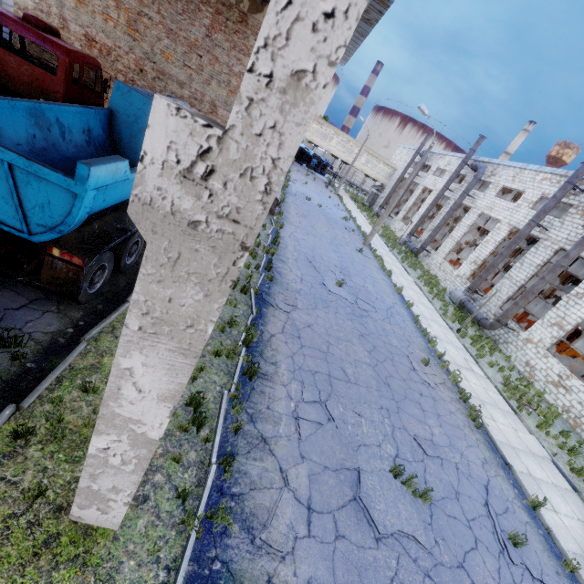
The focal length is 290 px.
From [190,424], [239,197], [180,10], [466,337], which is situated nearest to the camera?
[239,197]

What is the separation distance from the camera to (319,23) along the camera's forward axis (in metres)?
1.33

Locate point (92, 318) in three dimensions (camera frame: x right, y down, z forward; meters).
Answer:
(-4.21, 0.55, 6.17)

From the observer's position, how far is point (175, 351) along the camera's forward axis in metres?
2.29

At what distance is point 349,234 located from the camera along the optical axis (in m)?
25.4

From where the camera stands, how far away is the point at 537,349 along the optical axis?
1720 centimetres

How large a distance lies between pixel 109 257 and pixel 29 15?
943cm

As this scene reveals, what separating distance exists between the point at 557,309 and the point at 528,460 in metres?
11.4

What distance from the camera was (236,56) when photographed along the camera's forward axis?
1227 centimetres

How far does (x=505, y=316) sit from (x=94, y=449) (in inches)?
869

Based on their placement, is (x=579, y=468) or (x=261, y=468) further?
(x=579, y=468)

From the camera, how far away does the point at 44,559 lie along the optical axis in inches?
130

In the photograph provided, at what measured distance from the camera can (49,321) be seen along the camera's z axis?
5.64 m

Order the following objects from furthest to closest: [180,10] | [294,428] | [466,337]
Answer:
[466,337] → [180,10] → [294,428]

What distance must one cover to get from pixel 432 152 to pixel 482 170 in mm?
15094

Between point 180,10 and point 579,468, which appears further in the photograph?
point 180,10

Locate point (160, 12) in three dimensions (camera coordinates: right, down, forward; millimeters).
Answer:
(-5253, -11142, 11633)

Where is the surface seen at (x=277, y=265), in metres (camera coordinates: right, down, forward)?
(-0.62, -1.15, 12.89)

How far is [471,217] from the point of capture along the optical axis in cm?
2725

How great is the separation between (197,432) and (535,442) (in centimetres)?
1270

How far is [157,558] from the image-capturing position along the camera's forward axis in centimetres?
374

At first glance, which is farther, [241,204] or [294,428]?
[294,428]

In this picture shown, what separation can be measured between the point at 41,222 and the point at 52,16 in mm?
13491
